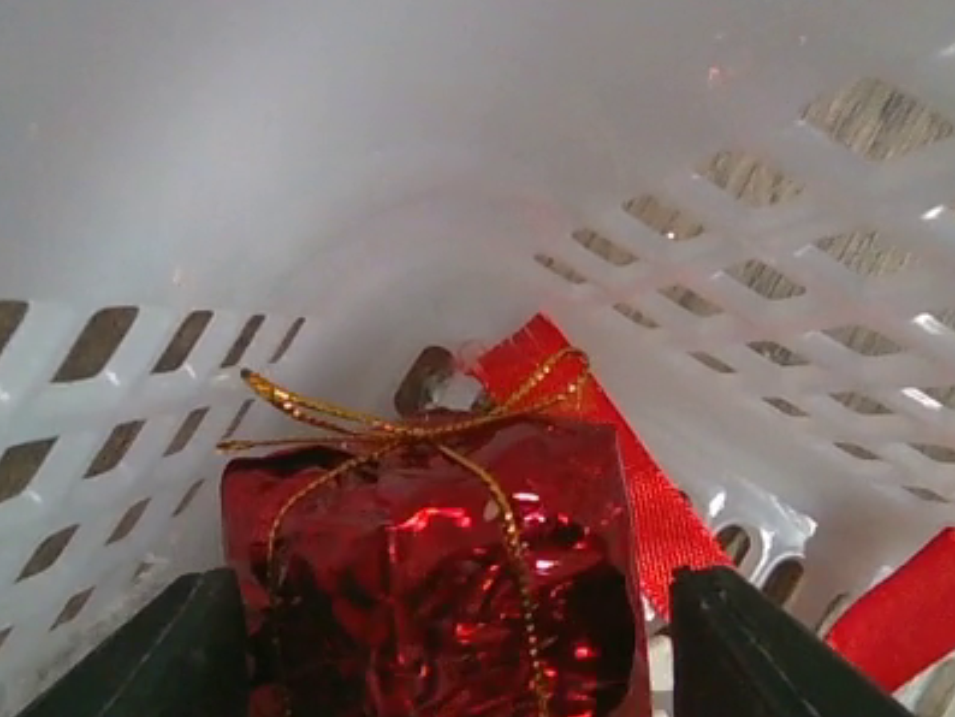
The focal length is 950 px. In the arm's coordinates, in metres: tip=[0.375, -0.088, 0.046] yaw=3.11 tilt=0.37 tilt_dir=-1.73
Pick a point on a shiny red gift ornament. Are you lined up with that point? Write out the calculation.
Shiny red gift ornament: at (434, 566)
Spot straight below the gripper: (458, 628)
Gap right in the image ≈ -0.003 m
Gap up in the image ≈ 0.010 m
Image right, in the arm's axes = (cos(yaw), sin(yaw)) = (cos(3.11), sin(3.11)) = (-1.000, 0.032)
Image up, in the arm's axes = (-sin(yaw), cos(yaw)) = (-0.032, -1.000)
Move = gap right × image right + gap up × image up = -0.003 × (-1.000, 0.032) + 0.010 × (-0.032, -1.000) = (0.003, -0.010) m
Target = tip + move = (0.375, -0.088) + (0.003, -0.010) = (0.378, -0.098) m
Length of the move = √(0.003² + (-0.010)²) = 0.010 m
Lined up (within 0.02 m)? 0.010 < 0.02, so yes
